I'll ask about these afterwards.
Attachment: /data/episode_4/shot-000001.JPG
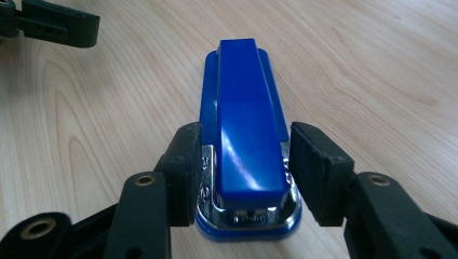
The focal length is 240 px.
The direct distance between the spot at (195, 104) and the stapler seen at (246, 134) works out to 8.7 centimeters.
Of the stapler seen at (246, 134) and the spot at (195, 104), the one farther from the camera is the spot at (195, 104).
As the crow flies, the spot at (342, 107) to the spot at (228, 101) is 10.2 centimeters.
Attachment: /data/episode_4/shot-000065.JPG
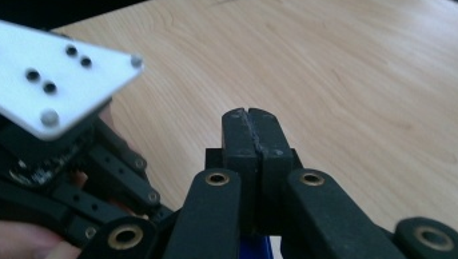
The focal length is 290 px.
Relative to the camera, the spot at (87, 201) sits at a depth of 14.6 centimeters.
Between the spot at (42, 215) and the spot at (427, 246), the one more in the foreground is the spot at (427, 246).
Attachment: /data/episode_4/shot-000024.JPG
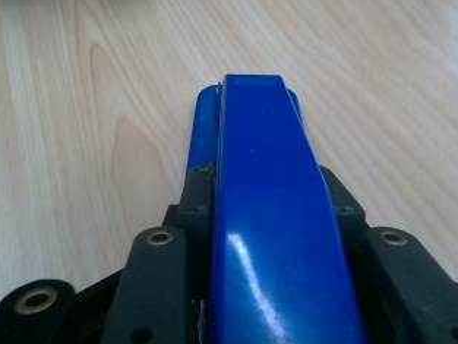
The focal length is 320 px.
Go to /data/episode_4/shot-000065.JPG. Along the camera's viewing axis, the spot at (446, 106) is 27.7 centimeters out.
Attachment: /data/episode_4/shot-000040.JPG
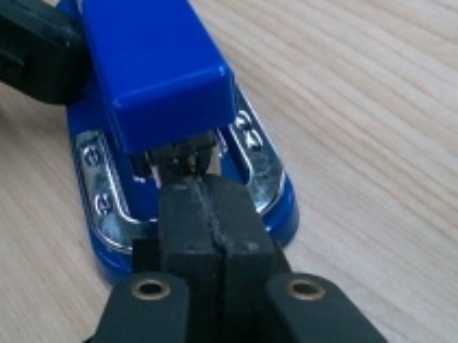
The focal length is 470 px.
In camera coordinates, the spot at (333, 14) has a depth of 19.2 centimeters.
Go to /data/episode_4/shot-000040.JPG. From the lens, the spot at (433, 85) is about 16.6 centimeters away.
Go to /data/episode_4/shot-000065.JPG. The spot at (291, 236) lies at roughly 7.1 centimeters from the camera.
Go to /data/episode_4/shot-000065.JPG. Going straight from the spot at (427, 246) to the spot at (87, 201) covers 14.3 centimeters.
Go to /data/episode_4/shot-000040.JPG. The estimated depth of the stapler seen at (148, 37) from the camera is 9.5 centimeters.
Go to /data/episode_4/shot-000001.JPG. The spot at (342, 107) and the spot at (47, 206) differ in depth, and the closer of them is the spot at (47, 206).
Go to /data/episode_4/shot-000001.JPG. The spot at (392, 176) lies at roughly 13.9 centimeters from the camera.
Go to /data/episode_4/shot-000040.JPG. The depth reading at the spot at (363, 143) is 15.2 centimeters.
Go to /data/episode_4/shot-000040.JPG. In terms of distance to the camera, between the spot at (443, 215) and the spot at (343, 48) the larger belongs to the spot at (343, 48).
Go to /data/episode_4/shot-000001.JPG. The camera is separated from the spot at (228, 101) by 10.2 centimeters.
